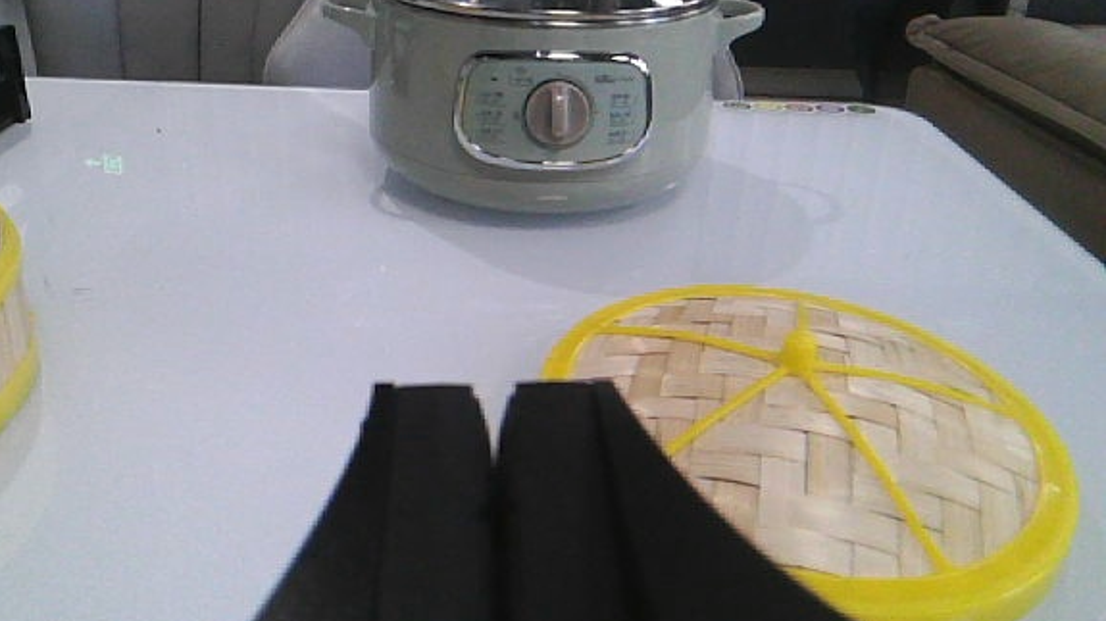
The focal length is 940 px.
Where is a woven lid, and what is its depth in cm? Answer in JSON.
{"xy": [837, 460], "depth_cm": 36.1}
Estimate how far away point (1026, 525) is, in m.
0.349
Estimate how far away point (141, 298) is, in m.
0.524
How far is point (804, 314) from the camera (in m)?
0.469
